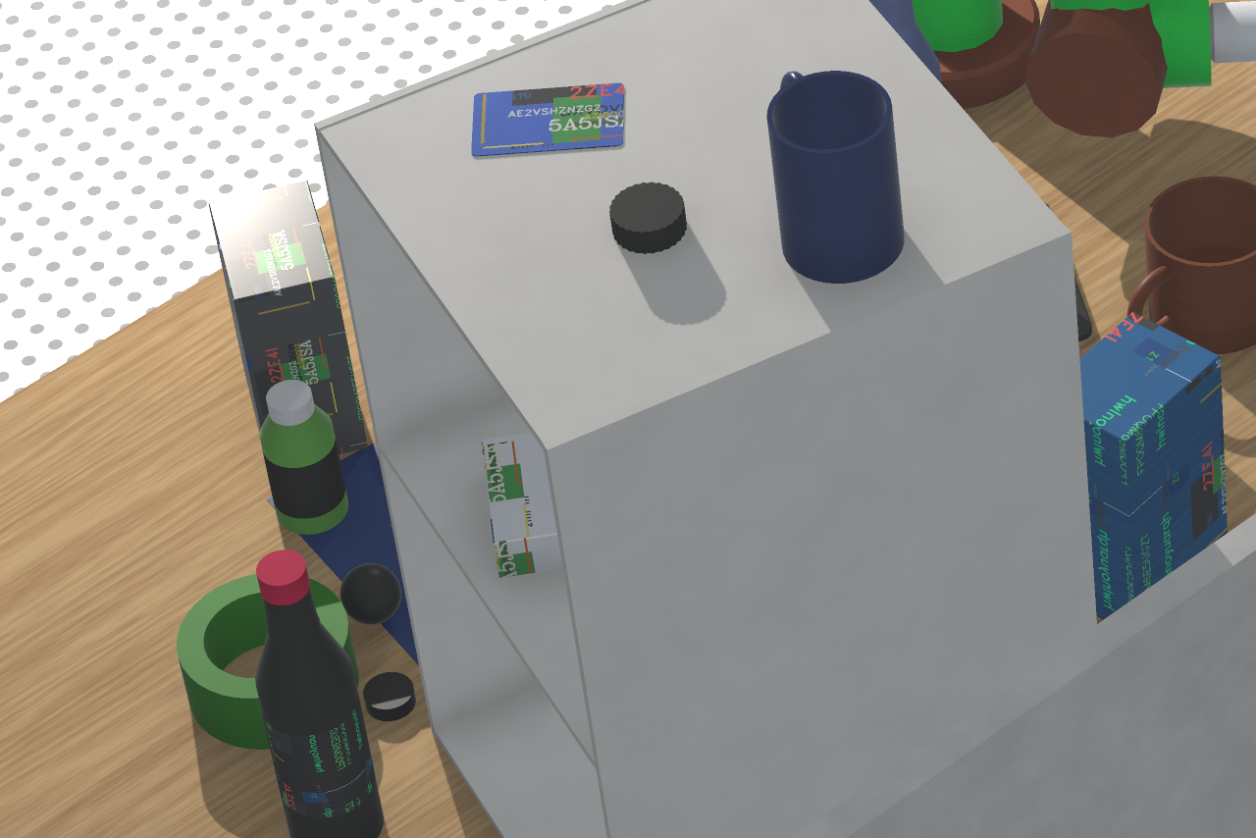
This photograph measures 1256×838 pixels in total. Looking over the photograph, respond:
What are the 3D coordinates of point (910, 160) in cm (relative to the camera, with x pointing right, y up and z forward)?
(15.7, 14.4, 295.3)

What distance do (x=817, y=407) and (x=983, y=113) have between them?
90.4cm

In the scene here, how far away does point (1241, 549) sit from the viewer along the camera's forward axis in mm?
2866

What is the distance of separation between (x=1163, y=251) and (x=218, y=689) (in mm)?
691

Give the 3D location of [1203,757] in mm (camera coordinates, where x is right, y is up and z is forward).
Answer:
(318, -187, 2937)

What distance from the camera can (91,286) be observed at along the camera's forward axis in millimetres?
4661

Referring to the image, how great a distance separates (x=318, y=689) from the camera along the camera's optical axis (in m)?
3.215

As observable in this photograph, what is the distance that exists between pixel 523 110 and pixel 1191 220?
2.360 feet

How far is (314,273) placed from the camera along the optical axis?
347.3 centimetres

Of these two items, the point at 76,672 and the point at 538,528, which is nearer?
the point at 538,528

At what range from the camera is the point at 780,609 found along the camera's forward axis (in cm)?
297.7

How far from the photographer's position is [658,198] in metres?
2.928

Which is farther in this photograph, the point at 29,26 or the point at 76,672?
the point at 29,26

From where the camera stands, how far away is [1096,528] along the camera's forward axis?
3.334m

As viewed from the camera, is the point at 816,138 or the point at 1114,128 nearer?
the point at 816,138

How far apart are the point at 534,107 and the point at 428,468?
0.893 feet

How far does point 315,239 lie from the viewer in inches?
137.67

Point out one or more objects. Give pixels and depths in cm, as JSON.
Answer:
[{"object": "bottle", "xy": [302, 460], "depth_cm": 347.6}]
